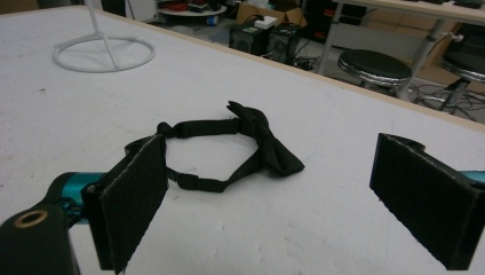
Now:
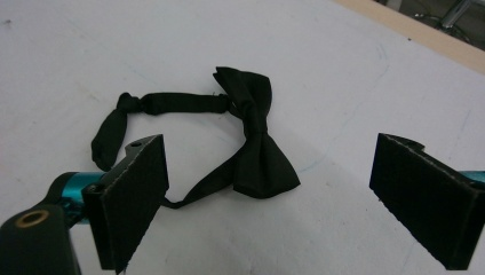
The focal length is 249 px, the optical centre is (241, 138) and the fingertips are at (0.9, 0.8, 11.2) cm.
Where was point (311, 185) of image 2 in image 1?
[311, 169]
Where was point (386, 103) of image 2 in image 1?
[342, 121]
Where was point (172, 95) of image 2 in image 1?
[198, 122]
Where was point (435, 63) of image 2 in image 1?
[363, 99]
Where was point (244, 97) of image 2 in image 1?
[252, 117]
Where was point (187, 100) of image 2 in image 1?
[209, 125]
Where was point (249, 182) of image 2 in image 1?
[272, 163]
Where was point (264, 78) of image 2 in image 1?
[259, 111]
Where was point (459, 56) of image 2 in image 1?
[376, 97]
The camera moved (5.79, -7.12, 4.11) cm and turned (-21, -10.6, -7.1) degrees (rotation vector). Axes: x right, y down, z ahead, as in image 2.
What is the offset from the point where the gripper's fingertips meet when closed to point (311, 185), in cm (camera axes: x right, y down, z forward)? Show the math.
In image 1: (311, 169)
Lens distortion: small
With the camera's turn undone = (311, 169) rotated by (21, 10.6, 7.1) degrees = (367, 88)
Shift in y = 88 - 185 = -97 px
Pixels from centre = 88 - 138 = -50 px
Depth = (focal length * move down - pixels from centre * move ahead) / shift = (249 * (-7.12) - (-50) * 4.11) / (-97) = (-1772.88 - (-205.5)) / (-97) = -1567.38 / (-97) = 16.2 cm
Right of the camera = (x - centre x) * depth / focal length = (311 - 241) * 16.2 / 249 = 4.6 cm
Down from the camera = (y - centre y) * depth / focal length = (185 - 138) * 16.2 / 249 = 3.1 cm
Offset = (right, down, depth) - fingertips = (4.6, 3.1, 16.2) - (0.9, 0.8, 11.2) = (3.7, 2.3, 5.0) cm
Between the fingers? no
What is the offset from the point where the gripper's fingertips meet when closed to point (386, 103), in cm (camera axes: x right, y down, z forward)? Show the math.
In image 1: (342, 121)
Lens distortion: small
With the camera's turn undone = (342, 121) rotated by (21, 10.6, 7.1) degrees = (422, 34)
Shift in y = 34 - 103 = -69 px
Pixels from centre = 34 - 138 = -104 px
Depth = (focal length * move down - pixels from centre * move ahead) / shift = (249 * (-7.12) - (-104) * 4.11) / (-69) = (-1772.88 - (-427.44)) / (-69) = -1345.44 / (-69) = 19.5 cm
Right of the camera = (x - centre x) * depth / focal length = (386 - 241) * 19.5 / 249 = 11.4 cm
Down from the camera = (y - centre y) * depth / focal length = (103 - 138) * 19.5 / 249 = -2.7 cm
Offset = (right, down, depth) - fingertips = (11.4, -2.7, 19.5) - (0.9, 0.8, 11.2) = (10.5, -3.5, 8.3) cm
Between the fingers? no
